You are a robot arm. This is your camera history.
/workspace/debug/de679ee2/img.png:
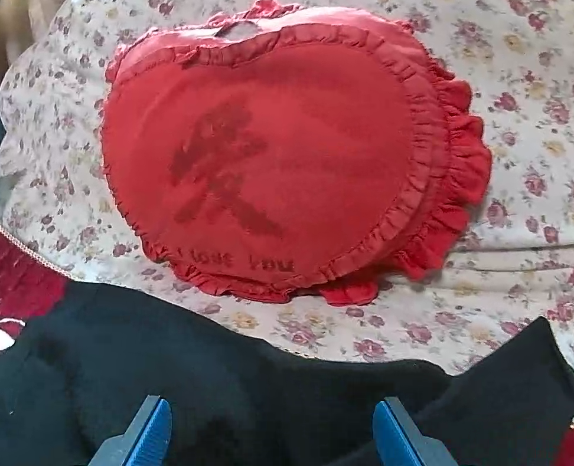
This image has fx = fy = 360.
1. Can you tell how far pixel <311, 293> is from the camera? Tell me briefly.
387 millimetres from the camera.
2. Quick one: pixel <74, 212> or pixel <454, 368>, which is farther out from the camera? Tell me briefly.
That would be pixel <74, 212>.
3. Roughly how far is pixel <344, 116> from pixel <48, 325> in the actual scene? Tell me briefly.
316 millimetres or so.
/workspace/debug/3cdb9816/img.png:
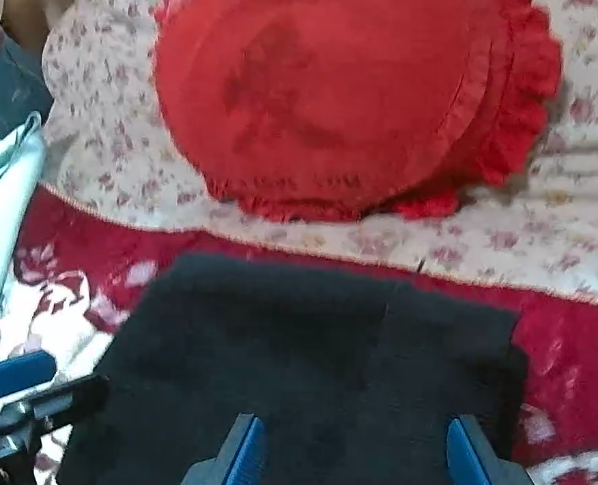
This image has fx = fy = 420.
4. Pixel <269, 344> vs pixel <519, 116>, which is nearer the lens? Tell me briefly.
Pixel <269, 344> sits closer.
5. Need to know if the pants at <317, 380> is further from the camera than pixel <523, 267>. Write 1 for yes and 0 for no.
0
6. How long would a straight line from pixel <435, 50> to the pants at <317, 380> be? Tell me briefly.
roughly 271 millimetres
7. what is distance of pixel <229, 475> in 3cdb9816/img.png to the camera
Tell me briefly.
86 millimetres or so.
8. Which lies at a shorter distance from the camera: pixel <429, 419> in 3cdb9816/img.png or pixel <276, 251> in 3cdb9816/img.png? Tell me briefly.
Pixel <429, 419> in 3cdb9816/img.png is the nearer one.
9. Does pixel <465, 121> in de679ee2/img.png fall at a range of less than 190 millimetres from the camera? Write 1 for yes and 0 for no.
0
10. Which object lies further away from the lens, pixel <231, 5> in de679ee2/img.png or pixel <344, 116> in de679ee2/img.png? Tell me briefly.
Pixel <231, 5> in de679ee2/img.png is deeper.
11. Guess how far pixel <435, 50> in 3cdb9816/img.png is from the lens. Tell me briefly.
Roughly 301 millimetres from the viewpoint.
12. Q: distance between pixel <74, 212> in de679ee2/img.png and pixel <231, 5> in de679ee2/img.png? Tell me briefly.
Somewhere around 407 millimetres.
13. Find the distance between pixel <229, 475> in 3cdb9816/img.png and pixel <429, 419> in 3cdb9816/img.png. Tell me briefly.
Somewhere around 82 millimetres.
